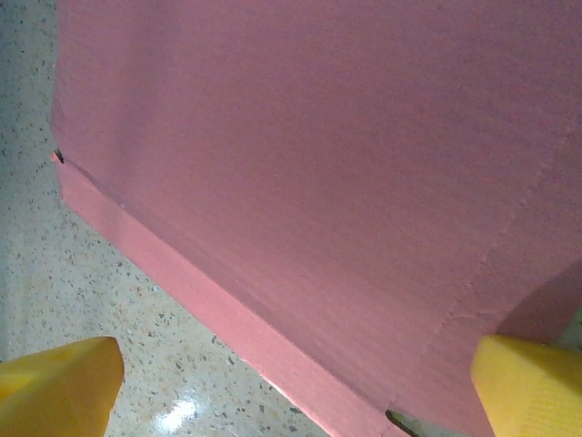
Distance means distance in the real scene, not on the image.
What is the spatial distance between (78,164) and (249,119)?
0.122m

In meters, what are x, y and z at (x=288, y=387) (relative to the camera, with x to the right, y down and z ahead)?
(-0.001, 0.062, 0.134)

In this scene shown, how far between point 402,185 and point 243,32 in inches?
2.85

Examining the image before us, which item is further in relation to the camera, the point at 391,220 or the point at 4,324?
the point at 4,324

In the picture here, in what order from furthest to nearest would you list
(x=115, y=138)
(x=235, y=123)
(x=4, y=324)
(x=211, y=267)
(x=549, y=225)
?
(x=4, y=324)
(x=115, y=138)
(x=211, y=267)
(x=235, y=123)
(x=549, y=225)

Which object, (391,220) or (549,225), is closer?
(549,225)

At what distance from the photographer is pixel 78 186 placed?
0.194m

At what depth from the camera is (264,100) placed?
11.6cm

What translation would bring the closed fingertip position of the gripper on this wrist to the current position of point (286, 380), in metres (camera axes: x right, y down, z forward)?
(-0.003, 0.025, 0.041)

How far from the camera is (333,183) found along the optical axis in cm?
10.8

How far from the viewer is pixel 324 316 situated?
0.119m

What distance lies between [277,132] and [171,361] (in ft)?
0.417

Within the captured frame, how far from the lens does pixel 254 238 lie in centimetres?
13.0

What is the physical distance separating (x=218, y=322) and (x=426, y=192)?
10.0cm

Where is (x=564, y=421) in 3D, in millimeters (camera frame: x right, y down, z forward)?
(50, 36, 64)

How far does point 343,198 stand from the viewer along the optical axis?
107mm

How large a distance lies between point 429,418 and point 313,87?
10.4cm

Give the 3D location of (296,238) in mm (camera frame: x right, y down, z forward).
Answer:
(2, 6, 119)

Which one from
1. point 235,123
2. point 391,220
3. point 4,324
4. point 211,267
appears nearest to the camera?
point 391,220

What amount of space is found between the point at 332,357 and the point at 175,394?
0.333 feet

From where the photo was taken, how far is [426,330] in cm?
10.0

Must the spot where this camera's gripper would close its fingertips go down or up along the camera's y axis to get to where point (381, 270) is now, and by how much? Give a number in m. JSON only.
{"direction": "up", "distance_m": 0.020}

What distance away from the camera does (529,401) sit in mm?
73

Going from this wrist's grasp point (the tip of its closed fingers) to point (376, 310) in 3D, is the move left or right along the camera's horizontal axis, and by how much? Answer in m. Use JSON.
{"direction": "right", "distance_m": 0.024}

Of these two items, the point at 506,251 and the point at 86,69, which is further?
the point at 86,69

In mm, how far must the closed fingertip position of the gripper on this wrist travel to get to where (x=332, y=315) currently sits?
27

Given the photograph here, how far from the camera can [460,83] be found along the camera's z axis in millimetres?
85
